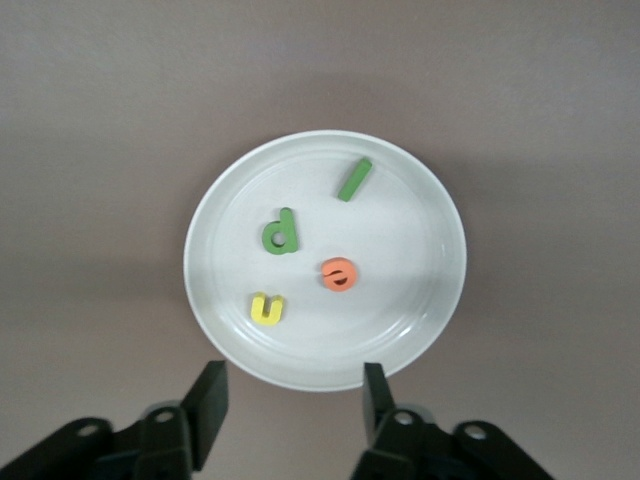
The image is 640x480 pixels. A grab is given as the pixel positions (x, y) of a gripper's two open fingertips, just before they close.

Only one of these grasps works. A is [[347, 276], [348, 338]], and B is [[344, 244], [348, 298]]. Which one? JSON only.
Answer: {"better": "B", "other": "finger_hits_object"}

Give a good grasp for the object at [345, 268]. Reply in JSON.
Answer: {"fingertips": [[338, 313], [339, 229]]}

